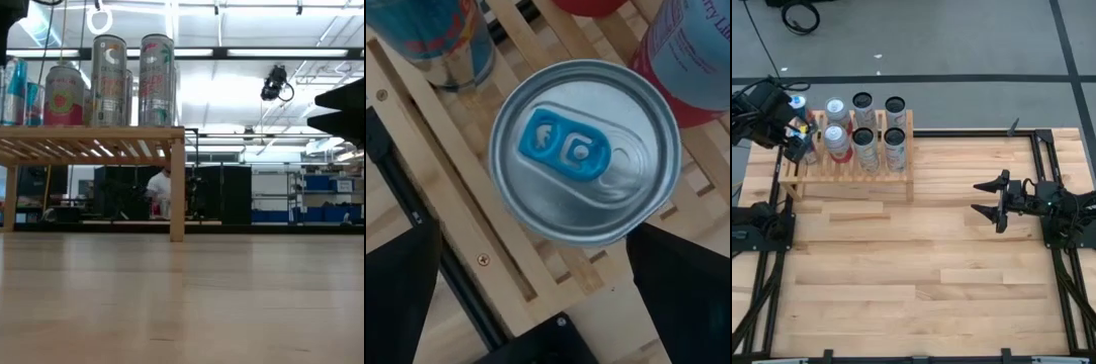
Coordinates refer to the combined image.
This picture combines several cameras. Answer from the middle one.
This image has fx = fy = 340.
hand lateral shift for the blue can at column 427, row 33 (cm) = left by 5
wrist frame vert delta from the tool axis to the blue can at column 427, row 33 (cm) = up by 7
